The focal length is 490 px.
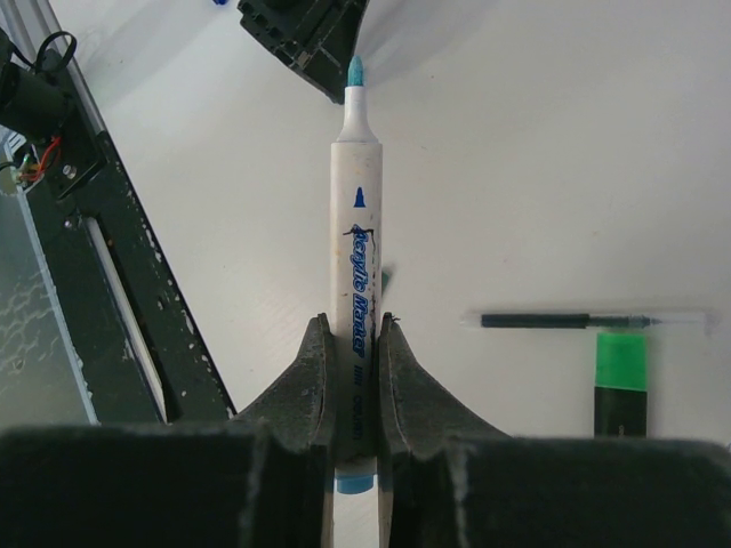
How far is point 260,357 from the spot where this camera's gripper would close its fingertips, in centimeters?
25.5

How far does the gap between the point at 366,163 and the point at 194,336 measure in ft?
1.104

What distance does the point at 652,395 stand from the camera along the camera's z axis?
0.285 metres

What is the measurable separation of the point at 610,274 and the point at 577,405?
0.277ft

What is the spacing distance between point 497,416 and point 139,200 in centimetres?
38.2

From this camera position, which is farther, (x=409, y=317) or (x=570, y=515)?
(x=409, y=317)

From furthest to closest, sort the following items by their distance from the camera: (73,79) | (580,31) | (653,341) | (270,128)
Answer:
(73,79) → (270,128) → (580,31) → (653,341)

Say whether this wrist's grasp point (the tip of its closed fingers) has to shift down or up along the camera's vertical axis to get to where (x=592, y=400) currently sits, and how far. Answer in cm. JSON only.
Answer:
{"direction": "down", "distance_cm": 5.9}

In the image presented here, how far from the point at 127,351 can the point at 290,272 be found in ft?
0.554

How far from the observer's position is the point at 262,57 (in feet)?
1.512

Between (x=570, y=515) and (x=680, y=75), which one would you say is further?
(x=680, y=75)

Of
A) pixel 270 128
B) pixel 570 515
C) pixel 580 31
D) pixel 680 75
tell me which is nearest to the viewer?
pixel 570 515

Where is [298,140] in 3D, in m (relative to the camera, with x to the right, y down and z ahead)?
(-0.057, -0.114, 0.422)

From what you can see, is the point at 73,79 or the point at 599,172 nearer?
the point at 599,172

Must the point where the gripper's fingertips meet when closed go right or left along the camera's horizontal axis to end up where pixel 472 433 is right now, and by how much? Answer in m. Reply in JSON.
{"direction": "right", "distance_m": 0.017}

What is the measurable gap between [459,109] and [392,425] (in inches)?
13.36

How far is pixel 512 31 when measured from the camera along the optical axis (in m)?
0.372

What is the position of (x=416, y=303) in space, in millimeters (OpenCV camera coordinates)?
(36, 21, 351)

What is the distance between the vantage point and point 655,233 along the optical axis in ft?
1.000

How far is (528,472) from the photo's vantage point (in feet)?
0.107

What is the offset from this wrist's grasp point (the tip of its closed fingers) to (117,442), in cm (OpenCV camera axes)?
(-1.6, -0.5, -11.6)

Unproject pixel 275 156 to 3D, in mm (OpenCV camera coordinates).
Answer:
(-78, -102, 428)

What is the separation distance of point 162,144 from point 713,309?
47.3 cm

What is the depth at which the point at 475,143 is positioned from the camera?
362 millimetres

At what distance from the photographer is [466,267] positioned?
344 millimetres

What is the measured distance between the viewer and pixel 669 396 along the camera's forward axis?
0.282 meters

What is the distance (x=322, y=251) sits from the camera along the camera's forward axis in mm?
388
